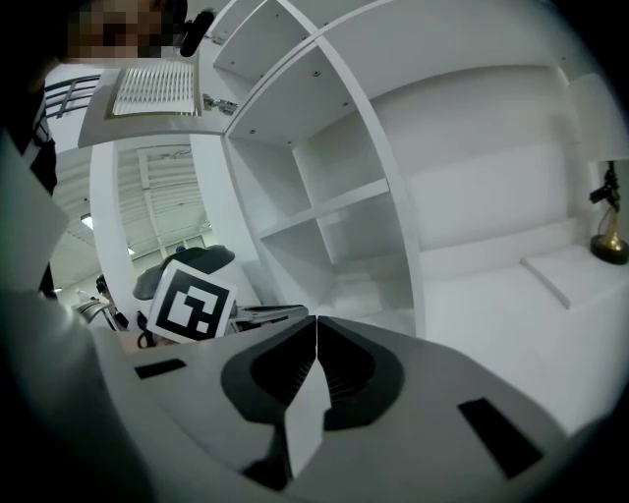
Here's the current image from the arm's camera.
depth from camera for the surface at (195, 194)
[centimetres]
Answer:
Somewhere near 287.4 cm.
which is nearer, the surface at (423, 229) or the surface at (251, 345)
Answer:
Looks like the surface at (251, 345).
How far off is the surface at (295, 141) from whoever took this picture in centimetres?
Answer:
About 39.3 cm from the camera.
What is the distance between the camera and the surface at (288, 155) in centimetres?
Answer:
Depth: 41.9 cm.
Which is closest to the camera between the surface at (436, 297) and the surface at (338, 158)?
Answer:
Closer: the surface at (436, 297)
